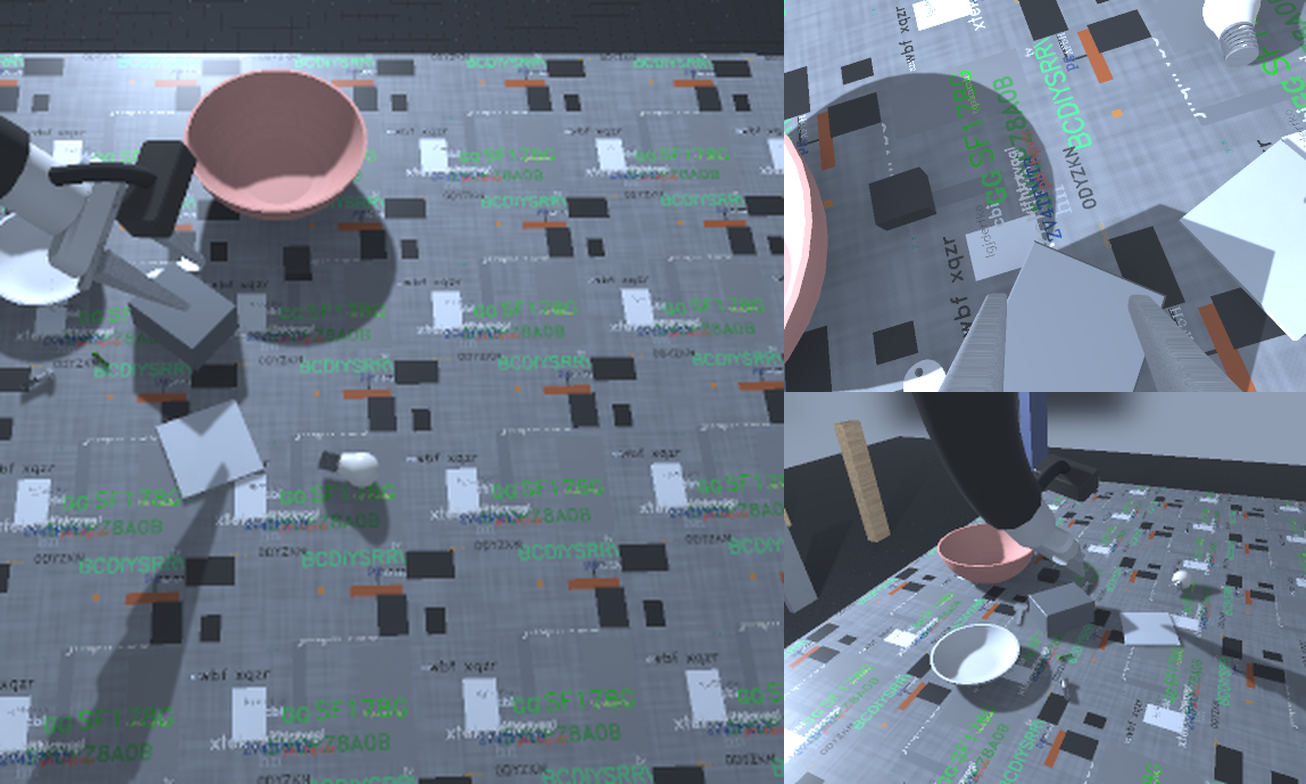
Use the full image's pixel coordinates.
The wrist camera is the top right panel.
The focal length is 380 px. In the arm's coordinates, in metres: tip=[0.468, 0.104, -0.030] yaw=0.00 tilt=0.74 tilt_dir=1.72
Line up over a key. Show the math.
Key: at (923, 384)
Where the gripper would land if it went straight down: (1068, 310)
Error right in the picture ≈ -0.069 m
Error up in the picture ≈ -0.031 m
Picture right, in the arm's axes = (cos(yaw), sin(yaw)) = (cos(0.00), sin(0.00)) = (1.000, 0.000)
Picture up, in the arm's axes = (-sin(yaw), cos(yaw)) = (0.000, 1.000)
Move = error right · picture right + error up · picture up = -0.069 · (1.000, 0.000) + (-0.031) · (0.000, 1.000) = (-0.069, -0.031) m
New position = tip + move = (0.468, 0.104) + (-0.069, -0.031) = (0.399, 0.073) m
Distance to move = √((-0.069)² + (-0.031)²) = 0.076 m
Lined up before moving (within 0.02 m)? 0.076 ≥ 0.02, so no
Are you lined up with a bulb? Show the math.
Bulb: at (1234, 19)
Where the gripper would land if it went straight down: (1068, 310)
Error right in the picture ≈ 0.093 m
Error up in the picture ≈ 0.149 m
Picture right, in the arm's axes = (cos(yaw), sin(yaw)) = (cos(0.00), sin(0.00)) = (1.000, 0.000)
Picture up, in the arm's axes = (-sin(yaw), cos(yaw)) = (0.000, 1.000)
Move = error right · picture right + error up · picture up = 0.093 · (1.000, 0.000) + 0.149 · (0.000, 1.000) = (0.093, 0.149) m
New position = tip + move = (0.468, 0.104) + (0.093, 0.149) = (0.561, 0.253) m
Distance to move = √(0.093² + 0.149²) = 0.176 m
Lined up (within 0.02 m)? 0.176 ≥ 0.02, so no
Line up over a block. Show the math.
Block: at (1070, 338)
Where the gripper would land if it went straight down: (1068, 310)
Error right in the picture ≈ 0.000 m
Error up in the picture ≈ -0.010 m
Picture right, in the arm's axes = (cos(yaw), sin(yaw)) = (cos(0.00), sin(0.00)) = (1.000, 0.000)
Picture up, in the arm's axes = (-sin(yaw), cos(yaw)) = (0.000, 1.000)
Move = error right · picture right + error up · picture up = 0.000 · (1.000, 0.000) + (-0.010) · (0.000, 1.000) = (0.000, -0.010) m
New position = tip + move = (0.468, 0.104) + (0.000, -0.010) = (0.468, 0.094) m
Distance to move = √(0.000² + (-0.010)²) = 0.010 m
Lined up before moving (within 0.02 m)? 0.010 < 0.02, so yes
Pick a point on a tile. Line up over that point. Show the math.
Tile: at (1265, 235)
Where the gripper would land if it went straight down: (1068, 310)
Error right in the picture ≈ 0.093 m
Error up in the picture ≈ 0.036 m
Picture right, in the arm's axes = (cos(yaw), sin(yaw)) = (cos(0.00), sin(0.00)) = (1.000, 0.000)
Picture up, in the arm's axes = (-sin(yaw), cos(yaw)) = (0.000, 1.000)
Move = error right · picture right + error up · picture up = 0.093 · (1.000, 0.000) + 0.036 · (0.000, 1.000) = (0.093, 0.036) m
New position = tip + move = (0.468, 0.104) + (0.093, 0.036) = (0.561, 0.140) m
Distance to move = √(0.093² + 0.036²) = 0.100 m
Lined up before moving (within 0.02 m)? 0.100 ≥ 0.02, so no
